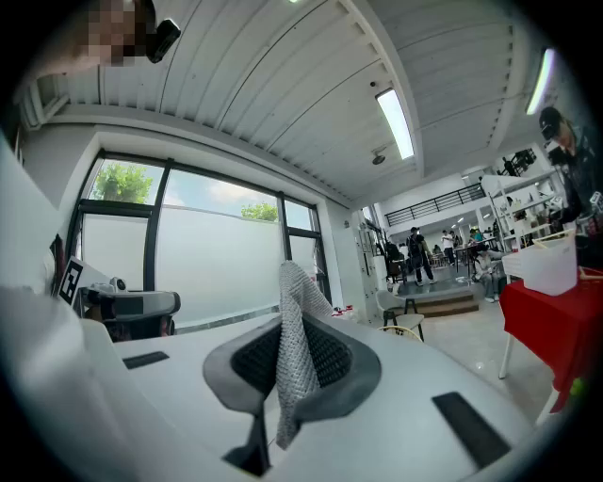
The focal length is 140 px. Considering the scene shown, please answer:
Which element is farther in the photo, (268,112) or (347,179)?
(347,179)

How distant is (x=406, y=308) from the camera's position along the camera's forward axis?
148.7 centimetres

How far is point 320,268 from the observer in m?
2.799

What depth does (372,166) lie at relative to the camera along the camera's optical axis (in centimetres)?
239.6

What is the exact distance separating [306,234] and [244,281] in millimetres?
1444

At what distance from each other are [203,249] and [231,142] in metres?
1.344

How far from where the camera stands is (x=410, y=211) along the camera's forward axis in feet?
12.664

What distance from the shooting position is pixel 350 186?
308.0 cm

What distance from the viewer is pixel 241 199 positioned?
191.1 centimetres

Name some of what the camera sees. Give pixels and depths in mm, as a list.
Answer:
- grey knit cloth (300, 293): 112 mm

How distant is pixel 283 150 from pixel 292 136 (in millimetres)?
263

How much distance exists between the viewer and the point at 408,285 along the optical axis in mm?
3380

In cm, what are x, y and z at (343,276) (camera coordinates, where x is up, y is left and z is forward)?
(-58.7, -85.6, 249.6)

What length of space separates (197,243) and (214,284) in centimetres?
49.4

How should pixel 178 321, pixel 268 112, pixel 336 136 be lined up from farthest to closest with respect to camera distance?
1. pixel 336 136
2. pixel 268 112
3. pixel 178 321

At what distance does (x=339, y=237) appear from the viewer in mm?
2625

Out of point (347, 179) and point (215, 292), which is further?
point (347, 179)

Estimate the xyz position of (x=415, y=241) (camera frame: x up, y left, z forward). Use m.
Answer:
(0.072, -3.146, 3.154)
